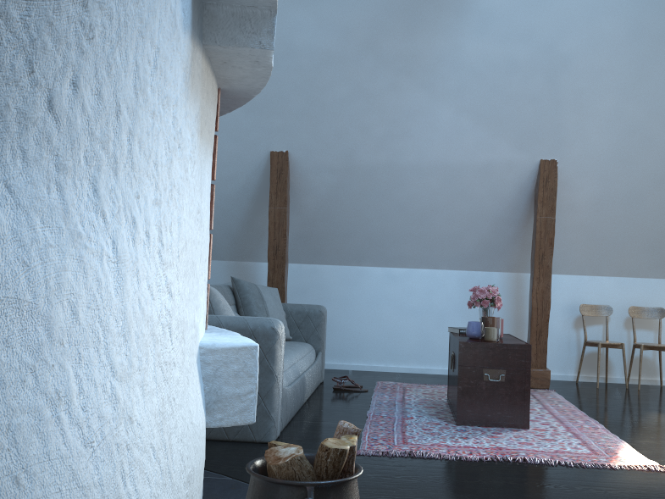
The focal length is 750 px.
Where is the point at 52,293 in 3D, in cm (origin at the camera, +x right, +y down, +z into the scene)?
(-41, 6, 111)

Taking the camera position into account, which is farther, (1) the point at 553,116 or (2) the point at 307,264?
(2) the point at 307,264

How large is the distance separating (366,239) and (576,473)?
11.9 feet

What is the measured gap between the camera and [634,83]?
18.2 feet

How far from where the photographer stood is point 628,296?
6.70 m

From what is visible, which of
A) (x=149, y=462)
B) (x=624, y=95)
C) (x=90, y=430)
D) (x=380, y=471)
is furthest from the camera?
(x=624, y=95)

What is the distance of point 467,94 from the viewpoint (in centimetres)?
576

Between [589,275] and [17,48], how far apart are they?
6284 mm

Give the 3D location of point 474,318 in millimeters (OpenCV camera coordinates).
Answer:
(1298, 625, 6823)

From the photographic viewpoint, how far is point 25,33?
1.15 m

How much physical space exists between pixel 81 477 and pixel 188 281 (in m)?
0.70

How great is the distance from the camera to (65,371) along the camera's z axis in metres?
1.09

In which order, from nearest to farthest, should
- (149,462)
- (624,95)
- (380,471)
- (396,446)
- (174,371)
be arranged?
(149,462), (174,371), (380,471), (396,446), (624,95)

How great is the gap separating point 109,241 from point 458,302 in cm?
578

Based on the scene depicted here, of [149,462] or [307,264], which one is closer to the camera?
[149,462]

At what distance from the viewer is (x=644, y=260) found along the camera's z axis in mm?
6574

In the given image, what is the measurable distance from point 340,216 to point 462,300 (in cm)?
137

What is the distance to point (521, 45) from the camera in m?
5.47

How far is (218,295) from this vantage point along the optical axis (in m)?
4.09

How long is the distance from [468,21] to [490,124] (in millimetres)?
878

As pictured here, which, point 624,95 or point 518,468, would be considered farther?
point 624,95

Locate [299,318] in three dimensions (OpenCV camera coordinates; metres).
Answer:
(-0.26, 0.54, 5.93)

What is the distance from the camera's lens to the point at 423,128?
5.98 m
